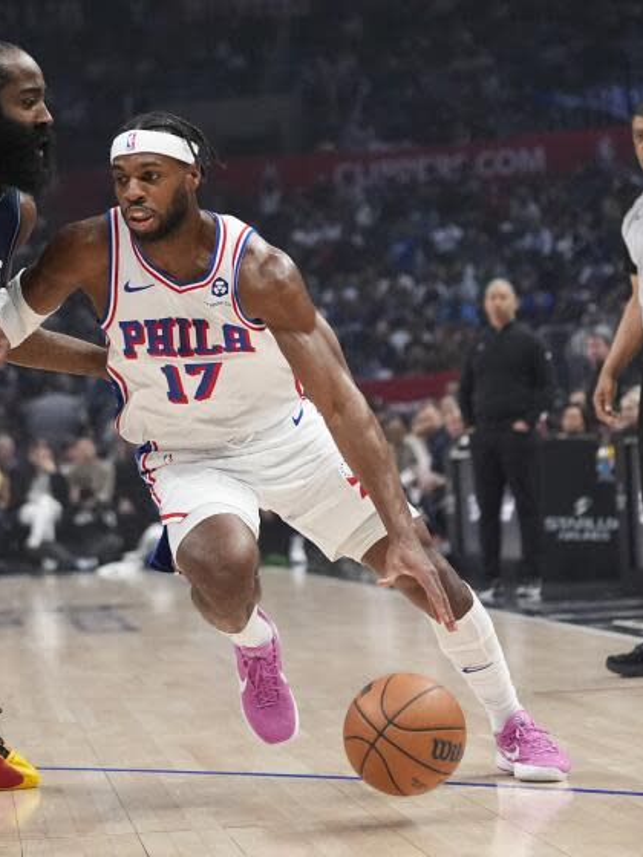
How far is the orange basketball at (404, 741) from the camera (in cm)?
357.0
